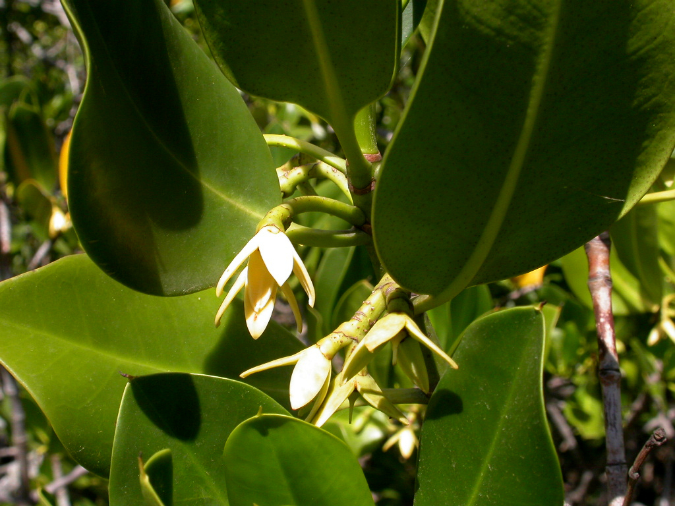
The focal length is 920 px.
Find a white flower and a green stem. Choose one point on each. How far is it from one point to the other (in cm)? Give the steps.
White flower: at (265, 279), depth ≈ 16.1 cm
Green stem: at (312, 205), depth ≈ 17.2 cm
Offset in the image plane ≈ 1.5 cm
Depth offset = 17.2 - 16.1 = 1.1 cm
Total distance = sqrt(offset in the image plane^2 + depth offset^2) = sqrt(1.5^2 + 1.1^2) = 1.9 cm
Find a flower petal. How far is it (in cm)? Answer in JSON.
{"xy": [308, 376], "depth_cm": 15.7}
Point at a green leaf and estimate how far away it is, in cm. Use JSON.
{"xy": [641, 251], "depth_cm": 25.4}
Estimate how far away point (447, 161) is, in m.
0.143
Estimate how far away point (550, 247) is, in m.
0.158
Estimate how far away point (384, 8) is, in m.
0.149
